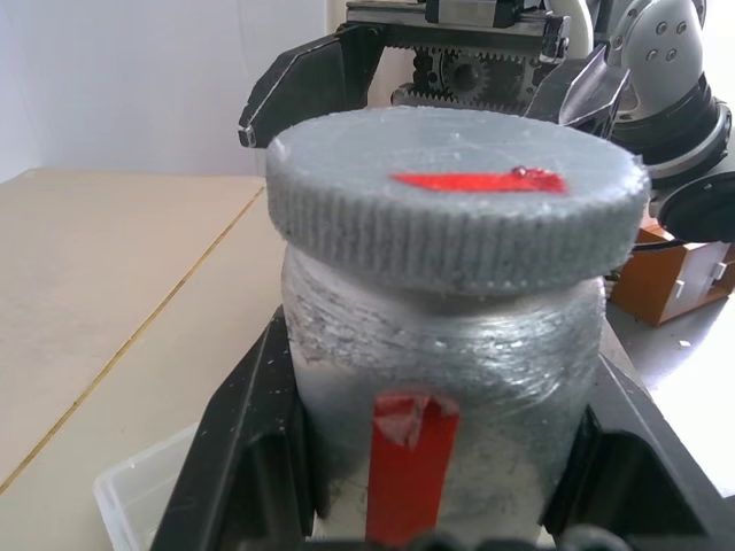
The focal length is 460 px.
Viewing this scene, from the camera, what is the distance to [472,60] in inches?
5.62

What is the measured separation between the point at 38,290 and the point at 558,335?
18.36 inches

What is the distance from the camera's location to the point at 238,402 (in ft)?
0.205

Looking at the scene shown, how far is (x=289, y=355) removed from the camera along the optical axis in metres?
0.071

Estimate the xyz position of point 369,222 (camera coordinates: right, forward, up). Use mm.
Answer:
(0, 50, 6)

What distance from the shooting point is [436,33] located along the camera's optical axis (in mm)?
144

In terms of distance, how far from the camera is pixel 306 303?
2.26 inches

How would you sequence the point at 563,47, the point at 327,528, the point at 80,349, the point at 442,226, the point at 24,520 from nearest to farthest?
the point at 442,226 → the point at 327,528 → the point at 563,47 → the point at 24,520 → the point at 80,349

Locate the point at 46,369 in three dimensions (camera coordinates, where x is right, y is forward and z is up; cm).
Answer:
(-22.5, 31.3, -6.4)

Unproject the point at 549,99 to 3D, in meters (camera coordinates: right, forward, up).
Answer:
(0.040, 0.098, 0.039)

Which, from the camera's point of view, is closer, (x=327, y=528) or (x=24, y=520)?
(x=327, y=528)

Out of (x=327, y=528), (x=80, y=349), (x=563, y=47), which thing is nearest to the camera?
(x=327, y=528)

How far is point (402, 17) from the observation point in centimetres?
14.7

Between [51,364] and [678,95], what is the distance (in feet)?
1.374

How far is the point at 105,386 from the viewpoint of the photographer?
29.9cm

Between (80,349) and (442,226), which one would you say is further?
(80,349)

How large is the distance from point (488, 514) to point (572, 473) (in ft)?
0.045

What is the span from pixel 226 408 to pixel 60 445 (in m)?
0.264

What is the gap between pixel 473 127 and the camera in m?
0.069

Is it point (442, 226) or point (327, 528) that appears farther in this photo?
point (327, 528)

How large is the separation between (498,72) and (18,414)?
328 millimetres

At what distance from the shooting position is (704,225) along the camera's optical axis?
0.865 ft

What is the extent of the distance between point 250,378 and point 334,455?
1.7cm
